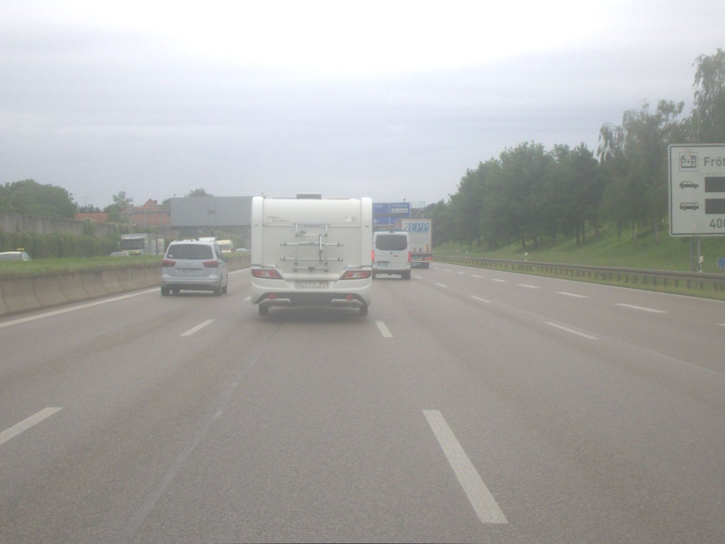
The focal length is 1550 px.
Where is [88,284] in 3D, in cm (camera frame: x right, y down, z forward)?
(-741, 33, 4185)

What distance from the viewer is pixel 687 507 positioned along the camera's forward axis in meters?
9.29

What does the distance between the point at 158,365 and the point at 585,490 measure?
33.7 feet

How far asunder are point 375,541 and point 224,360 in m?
12.7

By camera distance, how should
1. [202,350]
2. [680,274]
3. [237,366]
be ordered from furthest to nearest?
[680,274], [202,350], [237,366]

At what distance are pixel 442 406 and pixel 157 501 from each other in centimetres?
628

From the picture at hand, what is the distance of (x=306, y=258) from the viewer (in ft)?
97.6

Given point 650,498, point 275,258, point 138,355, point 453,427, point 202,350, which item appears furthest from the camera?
point 275,258

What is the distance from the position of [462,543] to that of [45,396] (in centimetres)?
831

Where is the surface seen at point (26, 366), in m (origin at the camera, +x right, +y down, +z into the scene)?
(-4.10, 1.15, 18.89)

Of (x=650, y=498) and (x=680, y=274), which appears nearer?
(x=650, y=498)

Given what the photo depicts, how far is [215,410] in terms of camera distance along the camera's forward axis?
47.5 ft

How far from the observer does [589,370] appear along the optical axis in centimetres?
1953

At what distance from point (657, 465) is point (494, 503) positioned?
2.29 meters

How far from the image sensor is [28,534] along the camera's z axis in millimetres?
8144

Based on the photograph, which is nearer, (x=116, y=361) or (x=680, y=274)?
(x=116, y=361)

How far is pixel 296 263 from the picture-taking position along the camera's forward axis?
30.0m

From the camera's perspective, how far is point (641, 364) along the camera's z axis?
20482mm

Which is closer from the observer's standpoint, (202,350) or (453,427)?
(453,427)

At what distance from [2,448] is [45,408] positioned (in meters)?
2.86

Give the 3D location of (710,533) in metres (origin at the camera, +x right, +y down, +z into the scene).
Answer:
(1.89, 1.41, 8.48)

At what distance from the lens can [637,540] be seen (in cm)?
822

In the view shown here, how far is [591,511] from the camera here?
915cm
